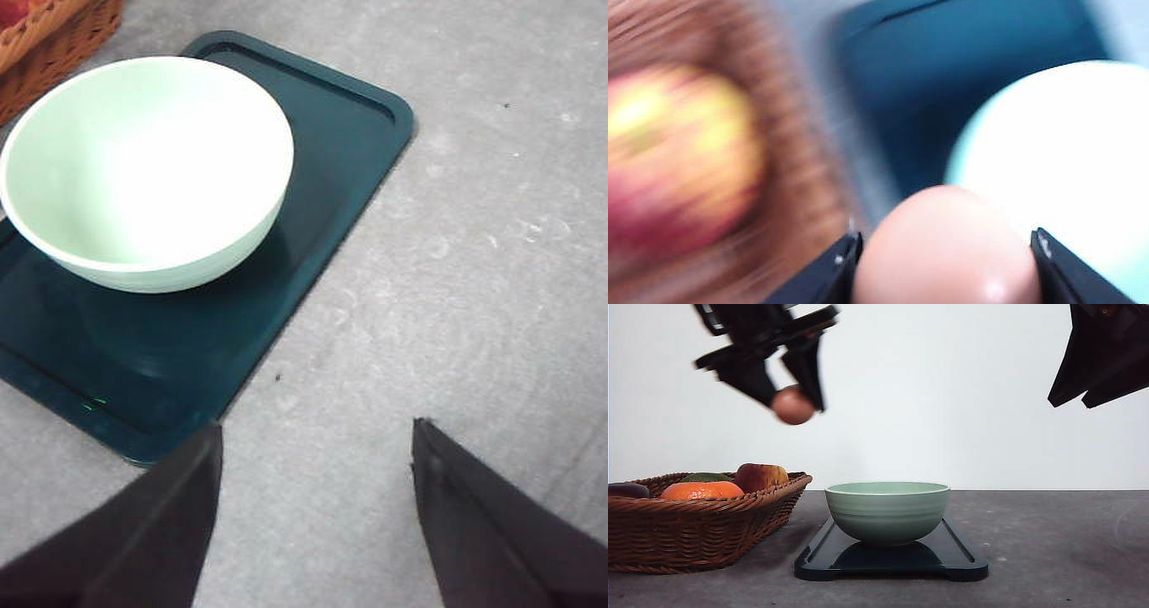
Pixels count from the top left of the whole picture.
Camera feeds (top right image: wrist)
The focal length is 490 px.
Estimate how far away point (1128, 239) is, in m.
0.273
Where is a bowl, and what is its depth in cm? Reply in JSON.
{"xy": [1111, 195], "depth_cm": 28.1}
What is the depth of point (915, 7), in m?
0.292
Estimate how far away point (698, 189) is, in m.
0.184
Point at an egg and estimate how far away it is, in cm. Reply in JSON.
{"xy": [945, 290], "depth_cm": 9.4}
